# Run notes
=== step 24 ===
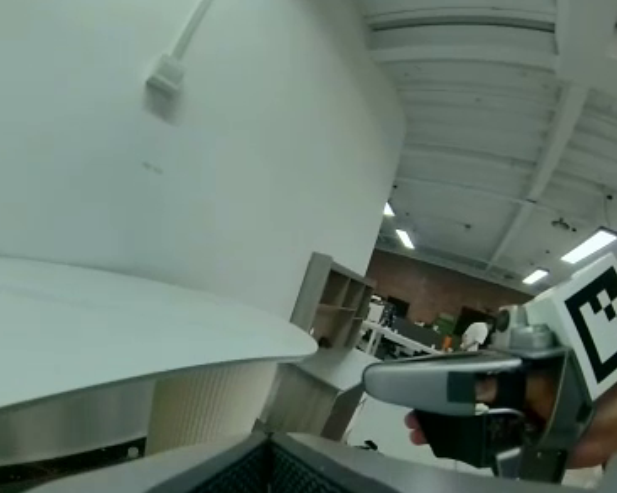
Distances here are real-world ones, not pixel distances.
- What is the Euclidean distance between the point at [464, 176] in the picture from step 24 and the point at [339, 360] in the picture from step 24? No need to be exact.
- 8 ft
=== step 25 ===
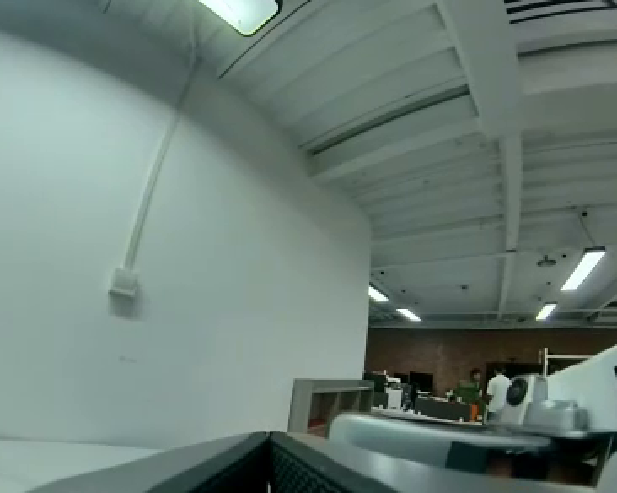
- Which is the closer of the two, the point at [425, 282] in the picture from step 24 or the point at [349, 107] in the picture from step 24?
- The point at [349, 107] in the picture from step 24
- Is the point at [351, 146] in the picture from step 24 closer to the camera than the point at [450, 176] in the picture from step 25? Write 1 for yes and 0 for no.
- 1
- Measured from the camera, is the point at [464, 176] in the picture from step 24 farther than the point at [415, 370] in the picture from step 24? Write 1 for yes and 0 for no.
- 1
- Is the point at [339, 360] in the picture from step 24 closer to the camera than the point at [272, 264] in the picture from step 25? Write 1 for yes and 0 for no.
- 0
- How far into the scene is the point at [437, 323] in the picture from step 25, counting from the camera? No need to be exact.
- 15 ft
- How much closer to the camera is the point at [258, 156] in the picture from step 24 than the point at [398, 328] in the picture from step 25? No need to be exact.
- 12 ft
